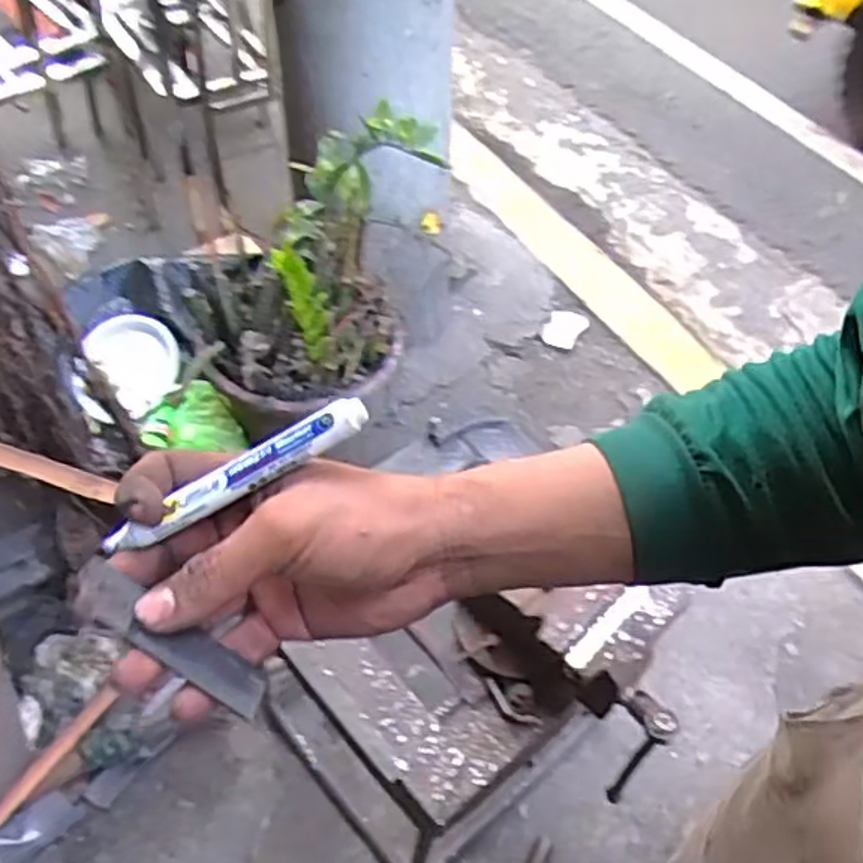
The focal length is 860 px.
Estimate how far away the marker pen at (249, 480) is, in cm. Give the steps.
Opposite edges: (104, 553), (366, 407)
Actual size across the line of sight: about 12.7 cm
Size in the image = sqrt((366 - 104)^2 + (553 - 407)^2) = 300 px
Depth = focal length * actual size / size in the image = 860 * 12.7 / 300 = 36.4 cm
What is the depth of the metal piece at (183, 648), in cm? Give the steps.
Opposite edges: (79, 577), (260, 705)
Actual size across the line of sight: about 9.0 cm
Size in the image = sqrt((260 - 79)^2 + (705 - 577)^2) = 222 px
Depth = focal length * actual size / size in the image = 860 * 9.0 / 222 = 34.9 cm
